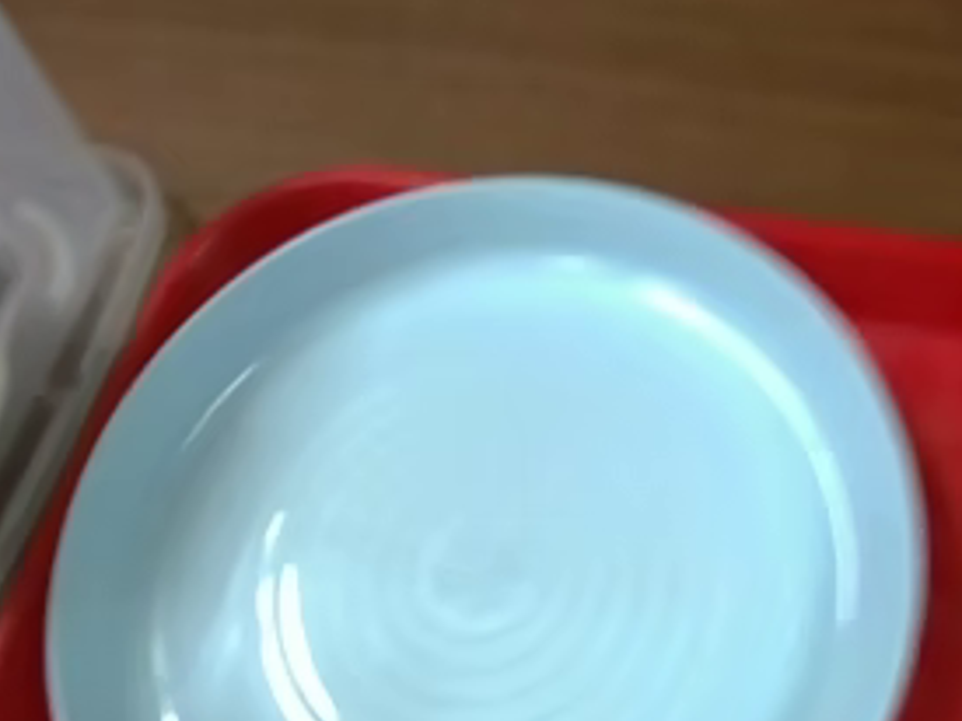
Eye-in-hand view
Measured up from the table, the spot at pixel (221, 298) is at 0.023 m.
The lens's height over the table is 0.236 m.
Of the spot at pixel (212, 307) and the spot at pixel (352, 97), the spot at pixel (352, 97) is lower.
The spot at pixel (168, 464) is 0.015 m above the table.
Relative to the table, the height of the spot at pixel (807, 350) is 0.018 m.
